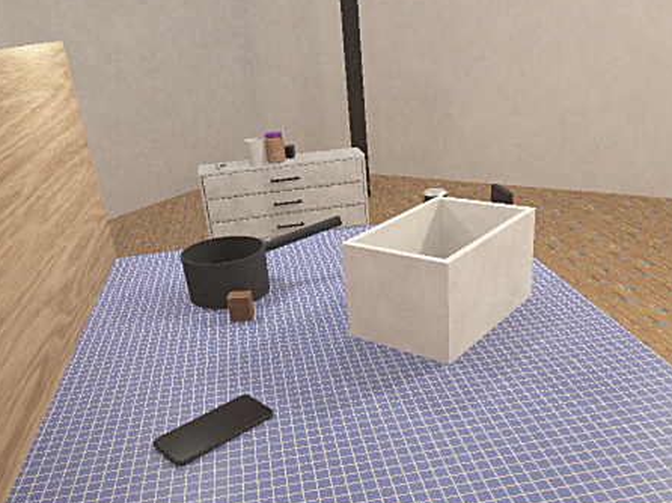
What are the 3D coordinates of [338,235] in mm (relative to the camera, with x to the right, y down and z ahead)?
(7, -38, 1642)

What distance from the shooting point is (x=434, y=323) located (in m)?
0.990

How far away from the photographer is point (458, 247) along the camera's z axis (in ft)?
4.157

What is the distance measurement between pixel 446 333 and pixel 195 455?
0.412 metres

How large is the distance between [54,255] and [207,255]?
12.86 inches

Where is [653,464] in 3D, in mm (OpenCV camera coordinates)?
(378, 252, 736)

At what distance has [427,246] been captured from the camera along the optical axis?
4.107 ft

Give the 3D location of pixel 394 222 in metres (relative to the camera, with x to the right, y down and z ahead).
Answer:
(0.103, -0.051, 1.151)

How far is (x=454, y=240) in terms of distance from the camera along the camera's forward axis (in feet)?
4.162

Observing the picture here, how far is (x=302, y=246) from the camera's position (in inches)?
62.57

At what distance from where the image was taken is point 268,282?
134.7 cm

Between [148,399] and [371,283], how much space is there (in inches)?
15.47

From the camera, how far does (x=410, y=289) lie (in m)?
1.001

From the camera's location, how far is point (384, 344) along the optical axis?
107.3cm

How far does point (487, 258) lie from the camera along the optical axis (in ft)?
3.402

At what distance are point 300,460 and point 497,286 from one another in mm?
474
